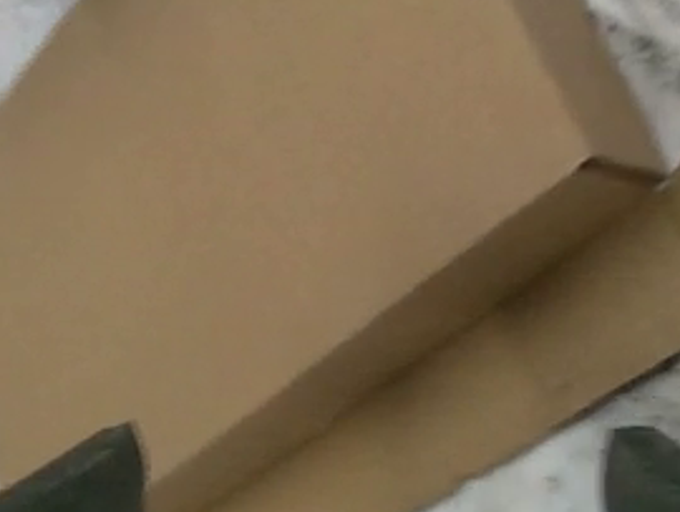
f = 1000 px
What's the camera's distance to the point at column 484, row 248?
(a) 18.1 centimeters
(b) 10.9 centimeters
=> (a)
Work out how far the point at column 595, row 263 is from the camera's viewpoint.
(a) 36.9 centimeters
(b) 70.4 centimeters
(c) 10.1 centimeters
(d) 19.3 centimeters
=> (d)
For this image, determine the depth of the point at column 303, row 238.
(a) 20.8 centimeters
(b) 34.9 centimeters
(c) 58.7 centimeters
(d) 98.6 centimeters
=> (a)
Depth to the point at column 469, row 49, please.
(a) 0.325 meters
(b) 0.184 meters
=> (b)
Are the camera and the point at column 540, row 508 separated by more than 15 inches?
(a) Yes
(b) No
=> (b)
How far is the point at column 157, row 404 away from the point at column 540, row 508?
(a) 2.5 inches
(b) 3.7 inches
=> (b)
